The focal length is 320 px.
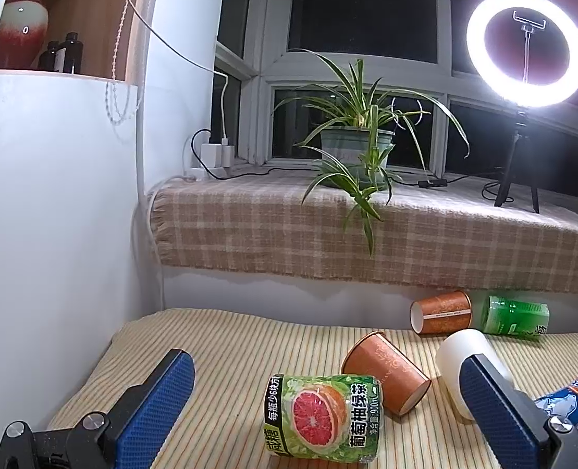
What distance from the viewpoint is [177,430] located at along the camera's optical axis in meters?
0.271

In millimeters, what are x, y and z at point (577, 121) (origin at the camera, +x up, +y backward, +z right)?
(555, -927, 1248)

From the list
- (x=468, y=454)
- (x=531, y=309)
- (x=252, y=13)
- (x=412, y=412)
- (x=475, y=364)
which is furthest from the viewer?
(x=252, y=13)

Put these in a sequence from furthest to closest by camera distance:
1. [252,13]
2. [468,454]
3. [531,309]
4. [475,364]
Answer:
[252,13] → [531,309] → [468,454] → [475,364]

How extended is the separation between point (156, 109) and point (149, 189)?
153mm

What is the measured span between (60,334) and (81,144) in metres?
0.263

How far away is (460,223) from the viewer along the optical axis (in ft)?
1.458

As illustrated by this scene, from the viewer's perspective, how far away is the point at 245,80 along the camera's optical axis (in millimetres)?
1107

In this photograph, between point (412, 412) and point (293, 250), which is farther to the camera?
point (293, 250)

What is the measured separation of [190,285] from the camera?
561mm

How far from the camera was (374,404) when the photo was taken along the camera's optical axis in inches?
8.66

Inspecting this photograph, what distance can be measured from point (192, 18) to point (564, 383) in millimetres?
968

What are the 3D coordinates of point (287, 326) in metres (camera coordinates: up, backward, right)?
(-0.142, -0.483, -0.004)

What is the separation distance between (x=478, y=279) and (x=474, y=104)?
917mm

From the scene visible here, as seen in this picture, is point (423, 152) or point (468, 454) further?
point (423, 152)

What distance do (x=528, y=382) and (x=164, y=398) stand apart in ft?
1.489

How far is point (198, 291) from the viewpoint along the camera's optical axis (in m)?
0.560

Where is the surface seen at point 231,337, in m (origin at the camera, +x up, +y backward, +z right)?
(-0.149, -0.448, -0.086)

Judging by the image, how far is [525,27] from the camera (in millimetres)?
409

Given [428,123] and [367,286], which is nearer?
[367,286]

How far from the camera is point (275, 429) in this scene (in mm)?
224

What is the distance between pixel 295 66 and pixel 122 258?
96.2 centimetres

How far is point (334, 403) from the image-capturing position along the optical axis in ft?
0.742
